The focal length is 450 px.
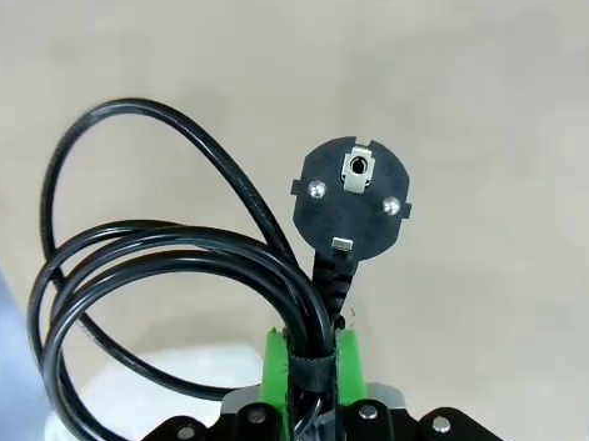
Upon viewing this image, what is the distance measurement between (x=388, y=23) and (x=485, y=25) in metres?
0.07

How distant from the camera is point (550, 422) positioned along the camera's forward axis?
43.4cm

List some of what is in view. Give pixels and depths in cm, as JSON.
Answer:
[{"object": "round two-pin plug", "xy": [349, 194], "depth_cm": 13.0}, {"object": "coil", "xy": [184, 262], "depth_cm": 13.8}]

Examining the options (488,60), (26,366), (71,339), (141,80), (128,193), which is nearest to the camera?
(488,60)

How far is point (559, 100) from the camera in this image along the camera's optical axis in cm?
30.9

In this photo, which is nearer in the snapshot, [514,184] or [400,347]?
[514,184]

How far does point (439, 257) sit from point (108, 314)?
1.023 feet

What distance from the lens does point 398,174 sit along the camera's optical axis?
0.13 metres

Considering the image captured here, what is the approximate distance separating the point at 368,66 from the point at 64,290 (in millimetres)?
255

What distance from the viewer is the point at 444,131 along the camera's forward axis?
32.7cm

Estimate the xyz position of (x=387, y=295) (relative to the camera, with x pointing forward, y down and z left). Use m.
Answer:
(0.381, 0.064, -0.079)

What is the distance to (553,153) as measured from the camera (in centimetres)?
32.5

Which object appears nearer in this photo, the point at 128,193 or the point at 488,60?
the point at 488,60

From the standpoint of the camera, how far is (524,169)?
33.2cm

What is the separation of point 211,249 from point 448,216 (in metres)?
0.26

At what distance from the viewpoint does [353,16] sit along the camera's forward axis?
30.2 cm

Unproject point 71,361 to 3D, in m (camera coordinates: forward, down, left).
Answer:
(0.439, 0.151, 0.245)

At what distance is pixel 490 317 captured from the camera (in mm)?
384
